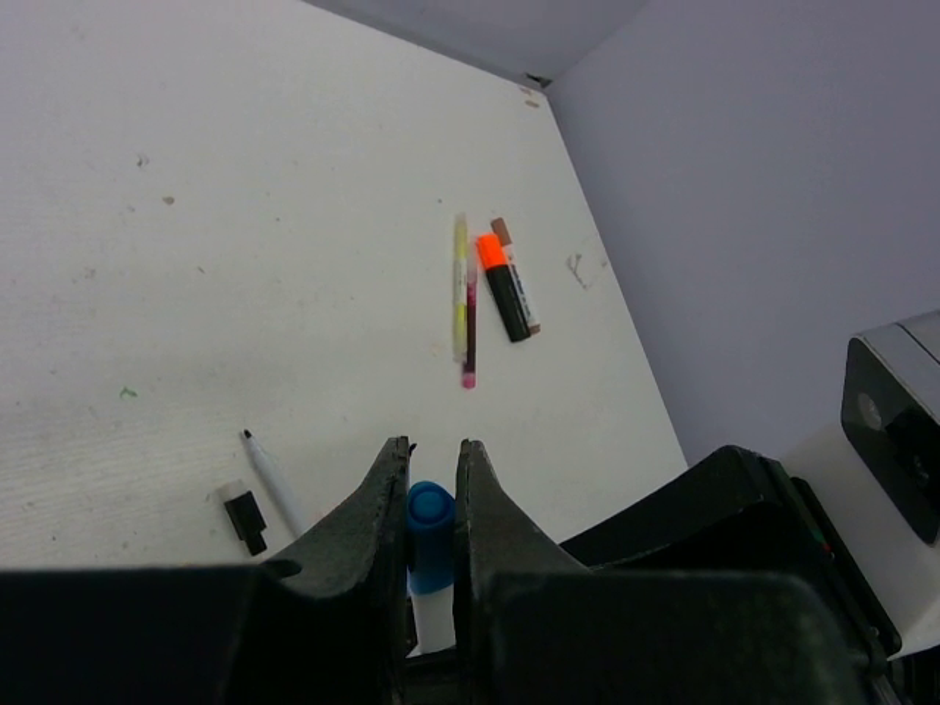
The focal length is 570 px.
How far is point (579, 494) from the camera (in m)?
0.532
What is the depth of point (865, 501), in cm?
15.2
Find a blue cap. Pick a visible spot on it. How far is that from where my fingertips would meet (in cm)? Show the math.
Where the fingertips would meet: pixel (447, 451), depth ≈ 14.8 cm
Blue cap: pixel (432, 510), depth ≈ 11.6 cm
Forward = object depth − fingertip depth = 11.6 − 14.8 = -3.2 cm
Right of the fingertips ≈ -0.1 cm
Down from the fingertips ≈ 0.7 cm
Distance = √(forward² + right² + down²) = √((-3.2)² + (-0.1)² + 0.7²) = 3.3 cm
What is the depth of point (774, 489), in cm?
15.6
